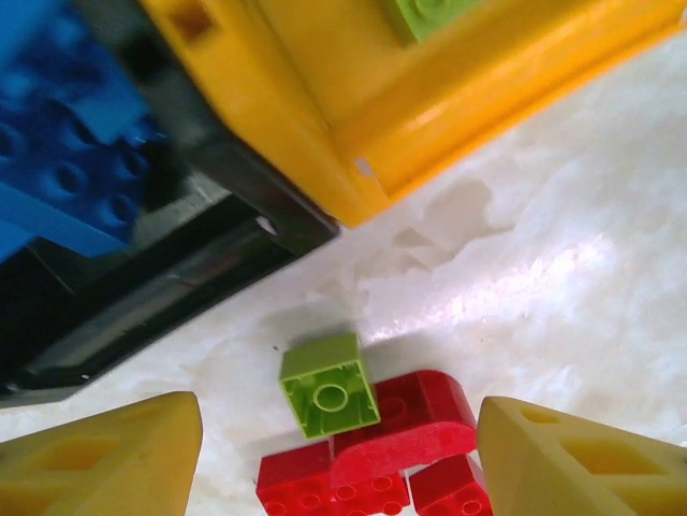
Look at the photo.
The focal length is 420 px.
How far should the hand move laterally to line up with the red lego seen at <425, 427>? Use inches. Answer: 1.3 inches to the right
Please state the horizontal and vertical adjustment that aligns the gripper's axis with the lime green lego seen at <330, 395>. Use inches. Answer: 0.1 inches to the left, then 1.9 inches down
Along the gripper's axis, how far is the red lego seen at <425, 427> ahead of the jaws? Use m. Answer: Approximately 0.045 meters
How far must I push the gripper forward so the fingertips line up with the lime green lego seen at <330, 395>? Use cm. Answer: Approximately 5.7 centimeters
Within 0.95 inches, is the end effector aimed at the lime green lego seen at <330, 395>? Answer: No
